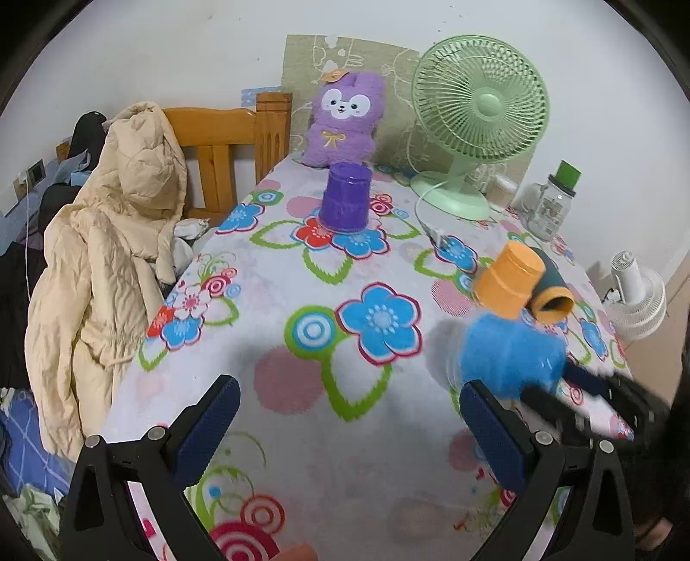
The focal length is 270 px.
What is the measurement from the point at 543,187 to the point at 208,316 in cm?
63.5

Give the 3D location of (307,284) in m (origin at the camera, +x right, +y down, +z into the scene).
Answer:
(-0.041, -0.016, 0.270)

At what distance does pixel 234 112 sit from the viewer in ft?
1.40

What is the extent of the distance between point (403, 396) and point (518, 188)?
61.3 centimetres

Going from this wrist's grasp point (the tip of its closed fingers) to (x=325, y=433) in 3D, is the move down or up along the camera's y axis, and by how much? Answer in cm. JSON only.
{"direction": "down", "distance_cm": 6.2}

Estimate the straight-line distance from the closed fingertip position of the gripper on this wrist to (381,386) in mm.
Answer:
91

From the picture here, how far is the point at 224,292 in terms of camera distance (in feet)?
0.80

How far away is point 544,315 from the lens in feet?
0.96

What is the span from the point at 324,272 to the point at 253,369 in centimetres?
13.1

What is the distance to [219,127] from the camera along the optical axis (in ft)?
1.48

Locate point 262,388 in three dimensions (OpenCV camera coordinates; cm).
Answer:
(-6.6, 6.8, 19.1)

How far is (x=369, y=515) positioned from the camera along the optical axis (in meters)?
0.14

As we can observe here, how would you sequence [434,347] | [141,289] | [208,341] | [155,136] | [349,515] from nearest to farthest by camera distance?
1. [349,515]
2. [208,341]
3. [434,347]
4. [141,289]
5. [155,136]

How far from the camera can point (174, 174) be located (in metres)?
0.49

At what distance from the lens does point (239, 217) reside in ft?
1.09

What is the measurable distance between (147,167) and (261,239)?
354mm

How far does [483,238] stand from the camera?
0.40 metres

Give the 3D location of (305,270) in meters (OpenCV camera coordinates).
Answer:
(-0.046, -0.032, 0.282)

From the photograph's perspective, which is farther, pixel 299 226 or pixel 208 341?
pixel 299 226

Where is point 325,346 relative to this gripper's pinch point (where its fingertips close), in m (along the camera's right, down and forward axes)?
(-0.018, 0.005, 0.095)

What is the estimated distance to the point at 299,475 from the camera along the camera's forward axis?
0.15 metres

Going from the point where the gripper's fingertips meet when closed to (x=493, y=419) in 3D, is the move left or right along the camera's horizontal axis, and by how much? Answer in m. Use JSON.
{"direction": "right", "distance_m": 0.053}

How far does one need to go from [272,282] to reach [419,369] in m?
0.17

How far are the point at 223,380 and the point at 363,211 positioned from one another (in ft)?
0.89

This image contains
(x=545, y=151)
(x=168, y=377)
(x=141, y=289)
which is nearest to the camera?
(x=168, y=377)

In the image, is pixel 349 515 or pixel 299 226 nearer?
pixel 349 515

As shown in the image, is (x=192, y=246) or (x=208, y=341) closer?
(x=208, y=341)
